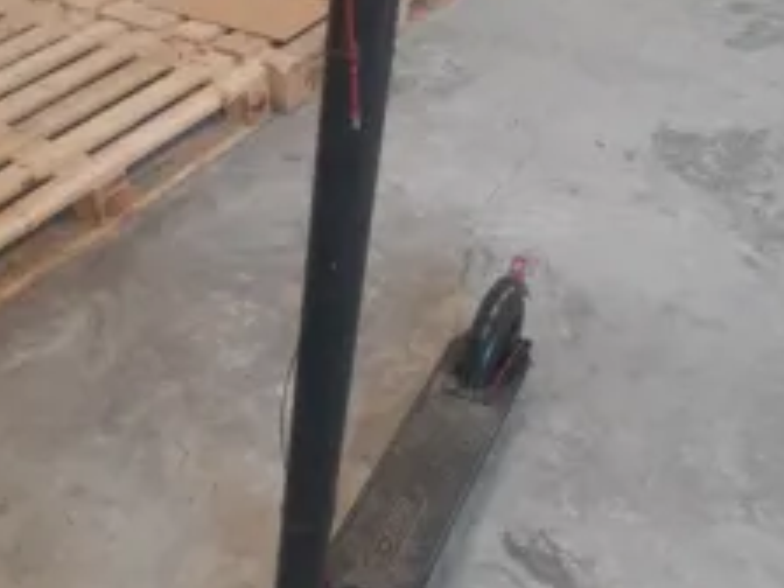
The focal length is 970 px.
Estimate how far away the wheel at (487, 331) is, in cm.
174.6
